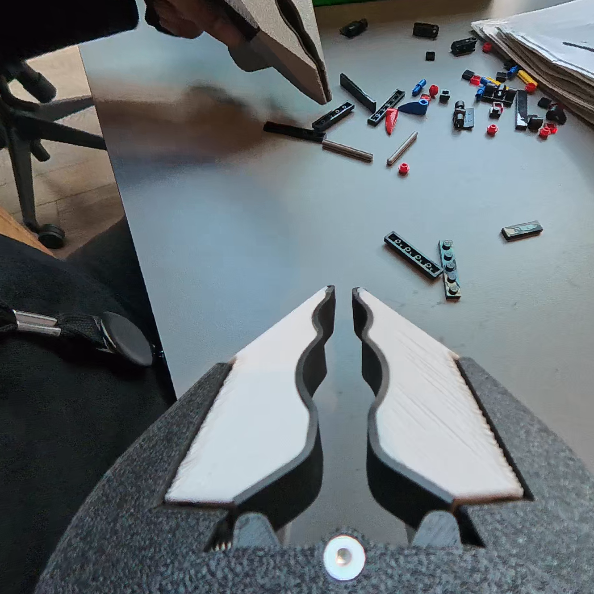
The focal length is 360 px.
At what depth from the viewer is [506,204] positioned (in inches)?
8.84

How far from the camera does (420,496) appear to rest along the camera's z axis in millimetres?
61

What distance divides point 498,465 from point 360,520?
0.100 m

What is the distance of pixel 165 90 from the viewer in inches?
13.04

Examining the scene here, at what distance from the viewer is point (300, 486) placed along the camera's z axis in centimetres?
6.8

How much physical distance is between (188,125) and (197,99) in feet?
0.111

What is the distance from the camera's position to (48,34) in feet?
0.990

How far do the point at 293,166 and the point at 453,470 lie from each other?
24.0 centimetres

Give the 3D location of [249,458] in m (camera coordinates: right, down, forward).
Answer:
(-0.009, 0.032, 0.070)

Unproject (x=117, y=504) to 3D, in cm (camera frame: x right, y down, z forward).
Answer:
(-3.0, 3.6, 6.4)

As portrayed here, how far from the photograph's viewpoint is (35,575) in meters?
0.137

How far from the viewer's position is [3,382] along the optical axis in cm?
15.1

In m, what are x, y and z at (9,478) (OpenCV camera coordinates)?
(-0.094, 0.061, 0.130)

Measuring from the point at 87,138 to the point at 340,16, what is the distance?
1.164 meters

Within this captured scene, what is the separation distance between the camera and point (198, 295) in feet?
0.700

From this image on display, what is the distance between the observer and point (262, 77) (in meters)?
0.330

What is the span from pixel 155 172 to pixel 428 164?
0.191 meters

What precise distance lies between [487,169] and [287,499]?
10.11 inches
